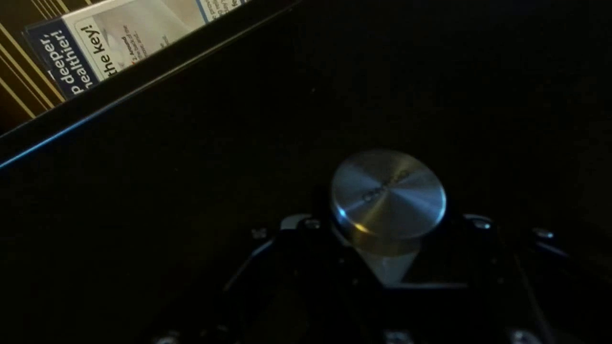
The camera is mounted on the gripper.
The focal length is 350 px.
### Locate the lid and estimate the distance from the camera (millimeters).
(387,196), 132 mm

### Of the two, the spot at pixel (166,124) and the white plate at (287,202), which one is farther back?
Not in this picture

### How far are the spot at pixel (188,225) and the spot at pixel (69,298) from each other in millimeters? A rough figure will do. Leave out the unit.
111

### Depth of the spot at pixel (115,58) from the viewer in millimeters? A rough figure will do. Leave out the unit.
272

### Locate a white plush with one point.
Not in frame

